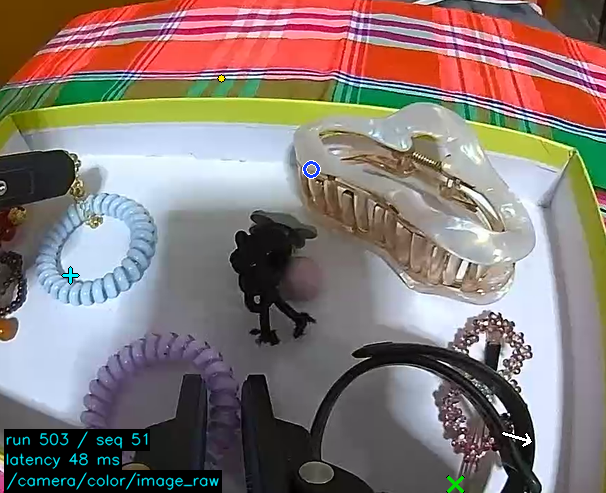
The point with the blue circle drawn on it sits 0.146 meters from the camera.
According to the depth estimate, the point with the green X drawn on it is 0.113 meters from the camera.
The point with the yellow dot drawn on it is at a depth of 0.240 meters.
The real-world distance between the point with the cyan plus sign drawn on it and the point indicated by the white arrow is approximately 0.173 meters.
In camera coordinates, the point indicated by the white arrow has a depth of 0.093 meters.
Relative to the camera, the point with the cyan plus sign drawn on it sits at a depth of 0.160 meters.
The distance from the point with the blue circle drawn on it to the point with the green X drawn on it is 0.112 meters.
